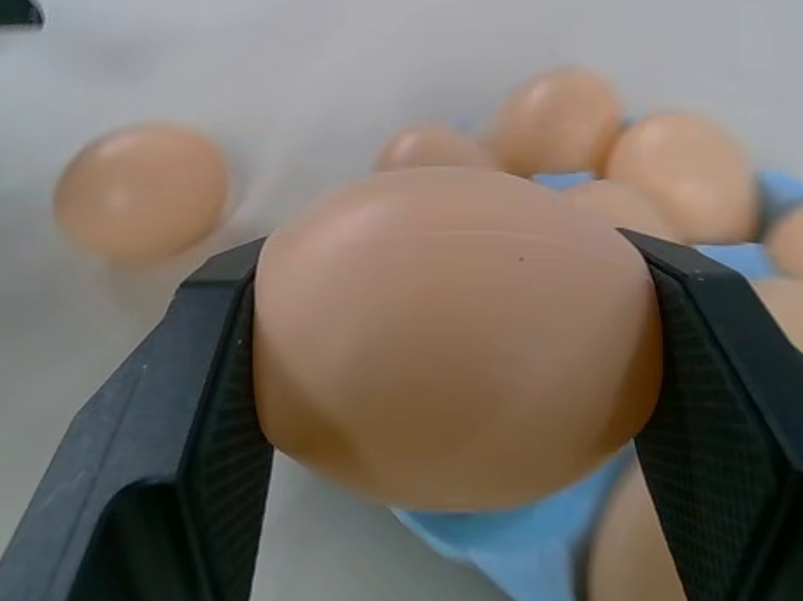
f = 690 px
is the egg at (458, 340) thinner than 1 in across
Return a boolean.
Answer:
False
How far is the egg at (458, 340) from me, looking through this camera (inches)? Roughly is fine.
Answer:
About 3 in.
